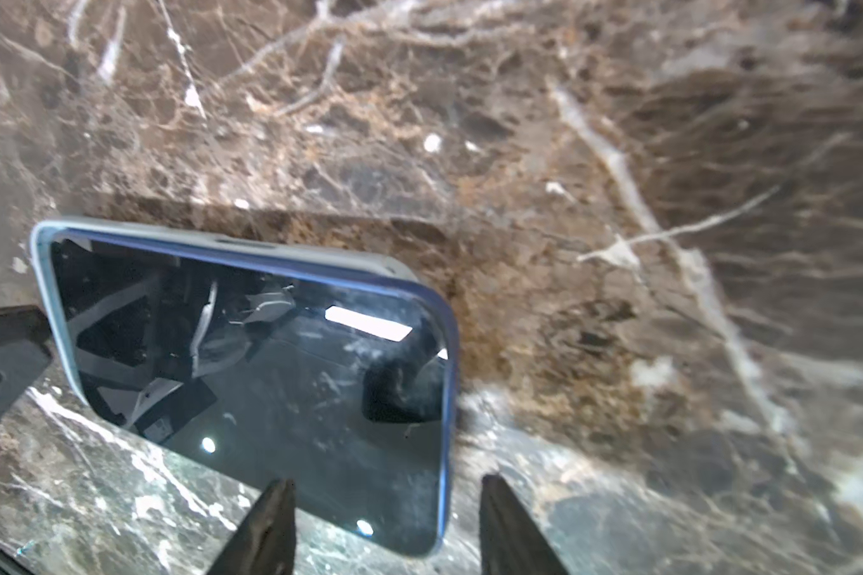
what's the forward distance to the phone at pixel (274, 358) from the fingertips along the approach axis 1.4 in
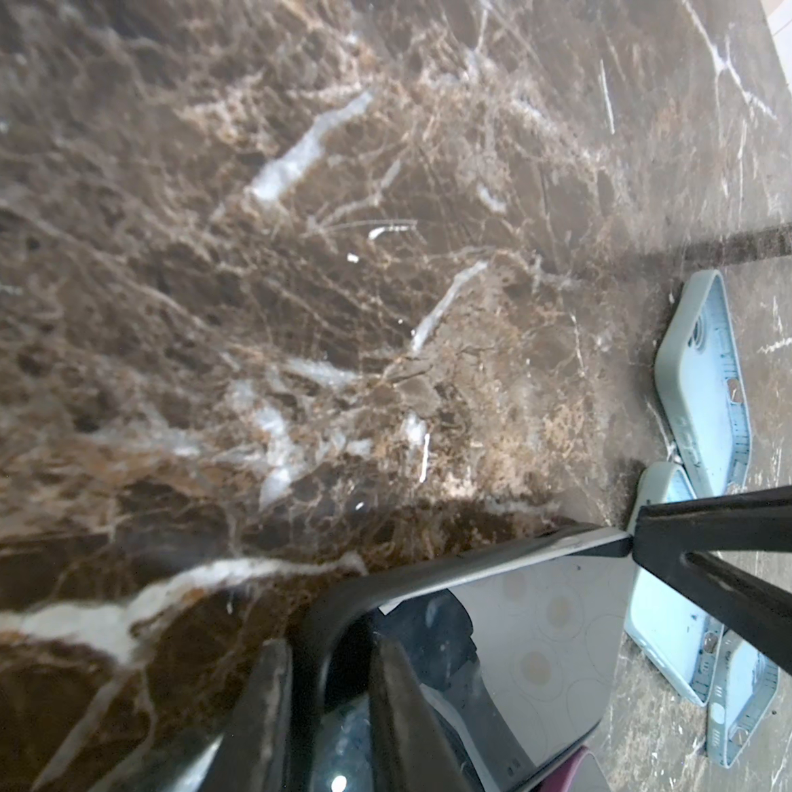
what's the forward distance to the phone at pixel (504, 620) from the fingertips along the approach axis 1.3 in
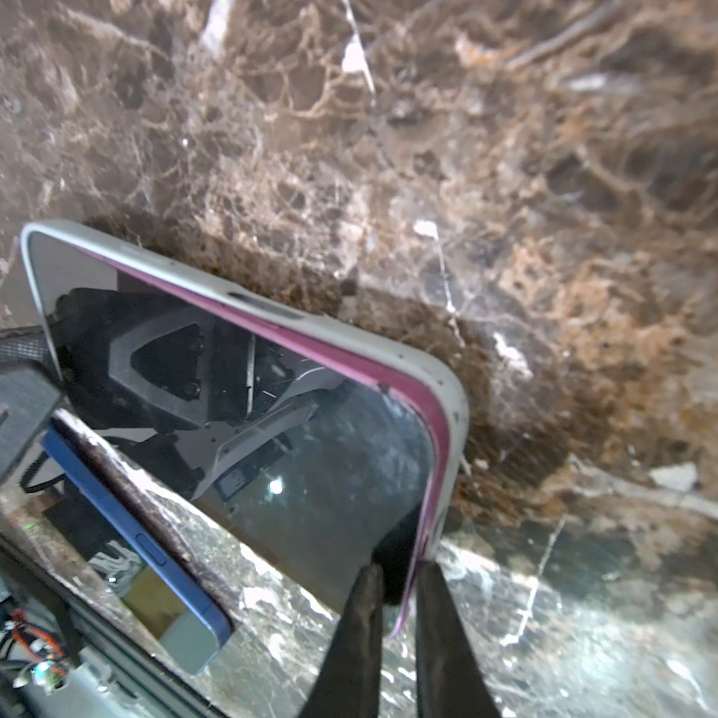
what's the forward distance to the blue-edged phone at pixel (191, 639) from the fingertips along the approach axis 2.1 in
